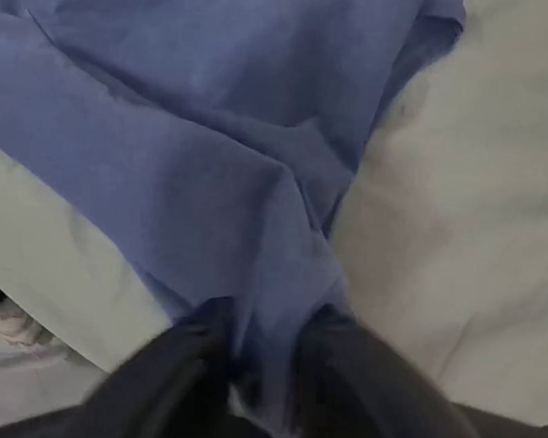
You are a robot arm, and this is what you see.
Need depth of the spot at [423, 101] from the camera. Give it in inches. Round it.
7 in
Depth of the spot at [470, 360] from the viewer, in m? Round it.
0.15 m
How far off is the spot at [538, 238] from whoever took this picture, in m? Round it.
0.16 m
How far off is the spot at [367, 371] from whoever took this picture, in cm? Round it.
8 cm
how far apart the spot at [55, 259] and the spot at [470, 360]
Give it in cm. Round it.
20 cm
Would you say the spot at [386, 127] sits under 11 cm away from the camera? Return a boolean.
false
